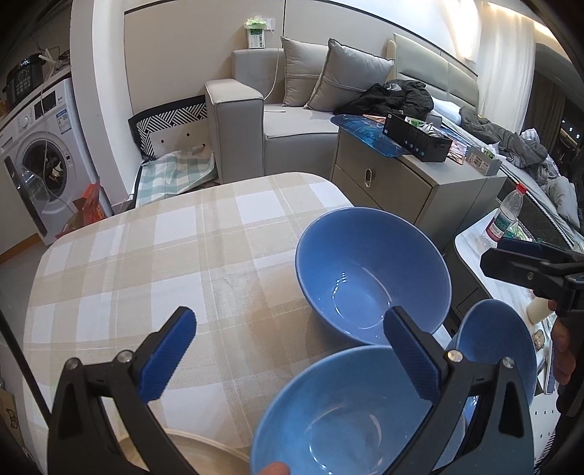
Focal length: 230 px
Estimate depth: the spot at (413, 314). 21.6 cm
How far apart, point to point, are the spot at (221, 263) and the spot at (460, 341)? 31.9 cm
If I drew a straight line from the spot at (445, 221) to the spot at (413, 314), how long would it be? 51.6 cm
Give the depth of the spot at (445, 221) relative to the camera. 57.4 cm
